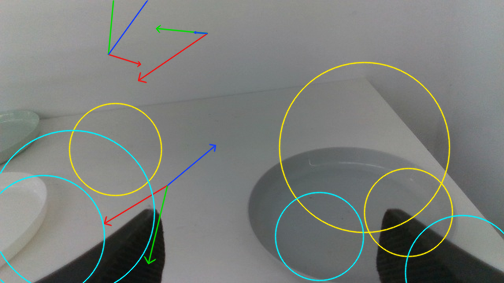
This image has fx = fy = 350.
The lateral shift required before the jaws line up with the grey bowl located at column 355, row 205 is 10 centimetres right.
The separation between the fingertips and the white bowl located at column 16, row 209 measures 40 centimetres.
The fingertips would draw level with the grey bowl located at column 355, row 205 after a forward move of 22 centimetres.
